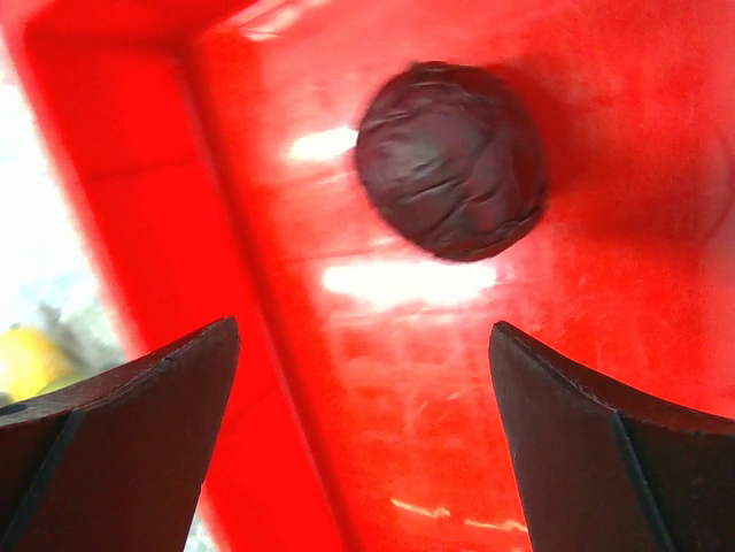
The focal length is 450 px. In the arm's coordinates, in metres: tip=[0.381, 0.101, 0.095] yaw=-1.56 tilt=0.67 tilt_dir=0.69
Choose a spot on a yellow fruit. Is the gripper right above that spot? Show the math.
Yellow fruit: at (31, 361)
Going straight down, the gripper lands at: (437, 261)
Gap right in the image ≈ -0.340 m
Gap up in the image ≈ -0.131 m
Image right, in the arm's axes = (cos(yaw), sin(yaw)) = (cos(-1.56), sin(-1.56)) = (0.011, -1.000)
Image up, in the arm's axes = (-sin(yaw), cos(yaw)) = (1.000, 0.011)
Move = gap right * image right + gap up * image up = -0.340 * (0.011, -1.000) + (-0.131) * (1.000, 0.011) = (-0.135, 0.339) m
Goal = tip + move = (0.381, 0.101) + (-0.135, 0.339) = (0.246, 0.440) m
Length of the move = sqrt((-0.135)^2 + 0.339^2) = 0.365 m
Lined up (within 0.02 m)? 0.365 >= 0.02, so no
